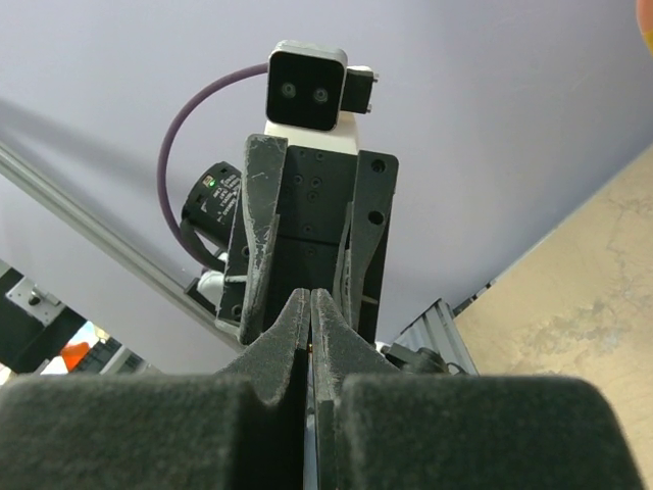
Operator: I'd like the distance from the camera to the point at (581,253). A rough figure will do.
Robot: About 60 cm.
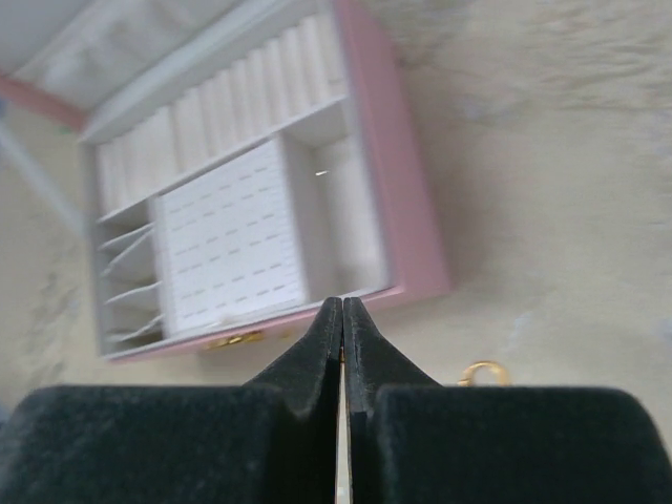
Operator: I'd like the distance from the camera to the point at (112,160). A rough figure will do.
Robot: About 34 cm.
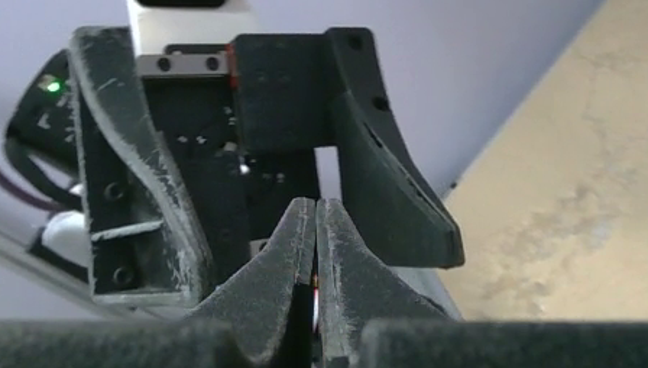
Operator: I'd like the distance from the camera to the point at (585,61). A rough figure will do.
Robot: About 67 cm.
